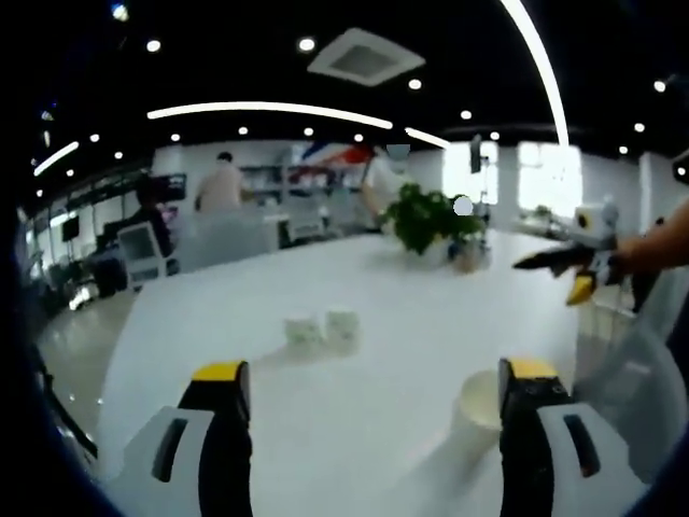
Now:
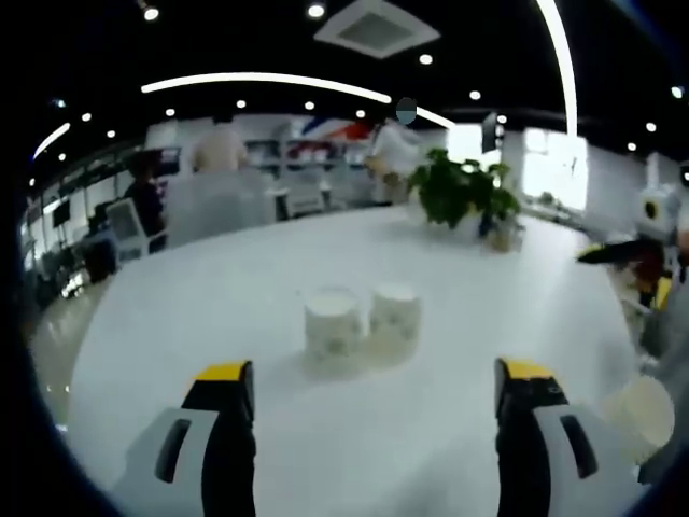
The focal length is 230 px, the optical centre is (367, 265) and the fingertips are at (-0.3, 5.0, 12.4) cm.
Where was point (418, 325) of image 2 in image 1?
[357, 331]
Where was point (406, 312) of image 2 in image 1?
[344, 321]
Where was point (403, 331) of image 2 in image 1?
[345, 334]
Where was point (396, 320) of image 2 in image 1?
[338, 326]
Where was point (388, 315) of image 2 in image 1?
[333, 323]
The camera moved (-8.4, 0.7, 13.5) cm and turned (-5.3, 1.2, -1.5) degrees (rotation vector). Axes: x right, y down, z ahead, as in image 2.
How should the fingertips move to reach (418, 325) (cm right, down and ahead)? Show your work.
Match in image 1: (357, 331)
Lens distortion: small
With the camera's turn undone = (357, 331) rotated by (5.3, -1.2, 1.5) degrees = (351, 308)
Parallax in x = 351 - 418 = -67 px
Pixels from centre = 351 - 367 = -16 px
Depth = (focal length * move right - pixels from centre * move ahead) / parallax = (230 * (-8.4) - (-16) * 13.5) / (-67) = (-1932 - (-216)) / (-67) = -1716 / (-67) = 25.6 cm
Right of the camera ≈ 5.9 cm
Down from the camera ≈ 7.0 cm
From the fingertips = (right, down, depth) - fingertips = (5.9, 7.0, 25.6) - (-0.3, 5.0, 12.4) = (6.2, 2.0, 13.2) cm
If I closed now, would that point be between the fingertips? no
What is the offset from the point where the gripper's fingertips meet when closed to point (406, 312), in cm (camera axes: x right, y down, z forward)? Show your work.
Match in image 1: (344, 321)
Lens distortion: small
With the camera's turn undone = (344, 321) rotated by (5.3, -1.2, 1.5) degrees = (338, 298)
Parallax in x = 338 - 406 = -68 px
Pixels from centre = 338 - 367 = -29 px
Depth = (focal length * move right - pixels from centre * move ahead) / parallax = (230 * (-8.4) - (-29) * 13.5) / (-68) = (-1932 - (-391.5)) / (-68) = -1540.5 / (-68) = 22.7 cm
Right of the camera ≈ 3.9 cm
Down from the camera ≈ 4.8 cm
From the fingertips = (right, down, depth) - fingertips = (3.9, 4.8, 22.7) - (-0.3, 5.0, 12.4) = (4.2, -0.2, 10.3) cm
If I closed now, would that point be between the fingertips? no
